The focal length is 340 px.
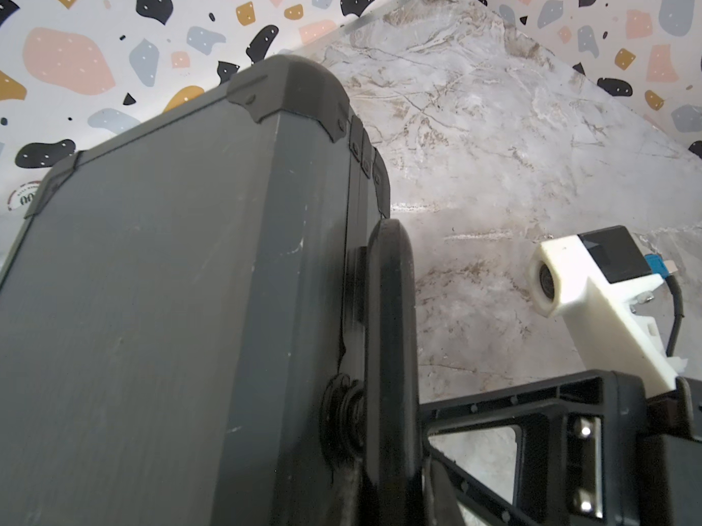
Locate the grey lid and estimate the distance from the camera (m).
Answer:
(148, 340), 0.132 m

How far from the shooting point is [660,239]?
30.9 centimetres

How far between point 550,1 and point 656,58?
5.96 inches

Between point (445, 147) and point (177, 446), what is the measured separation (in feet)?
1.133

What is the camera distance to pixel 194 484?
0.094m

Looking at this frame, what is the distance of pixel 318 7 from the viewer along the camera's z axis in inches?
17.74

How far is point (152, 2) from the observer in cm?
35.8

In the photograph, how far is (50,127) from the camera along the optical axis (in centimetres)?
37.4

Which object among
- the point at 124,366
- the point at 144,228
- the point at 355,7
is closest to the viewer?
the point at 124,366

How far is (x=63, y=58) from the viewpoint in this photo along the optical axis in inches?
13.76

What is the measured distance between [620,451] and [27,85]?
0.484m

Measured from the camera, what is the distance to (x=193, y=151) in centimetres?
17.7

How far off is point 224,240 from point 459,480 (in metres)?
0.117

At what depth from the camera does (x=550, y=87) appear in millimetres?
402

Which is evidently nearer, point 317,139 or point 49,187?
point 317,139

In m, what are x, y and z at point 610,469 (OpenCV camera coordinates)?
(0.081, 0.060, 0.093)

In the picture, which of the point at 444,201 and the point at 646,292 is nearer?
the point at 646,292

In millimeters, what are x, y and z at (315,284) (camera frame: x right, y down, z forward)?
(-11, 8, 120)
